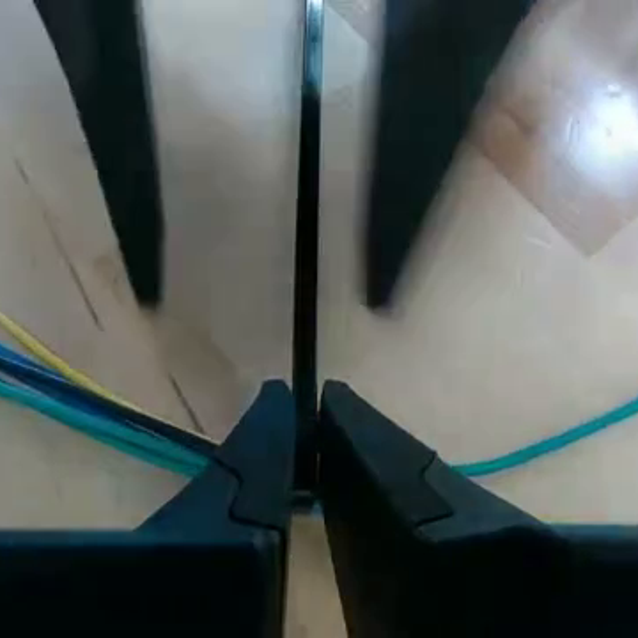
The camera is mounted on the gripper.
### How big is the gap between the gripper tips and the ziptie near (309,211)?
A: 0.6 inches
B: 2.0 inches
C: 1.1 inches
B: 2.0 inches

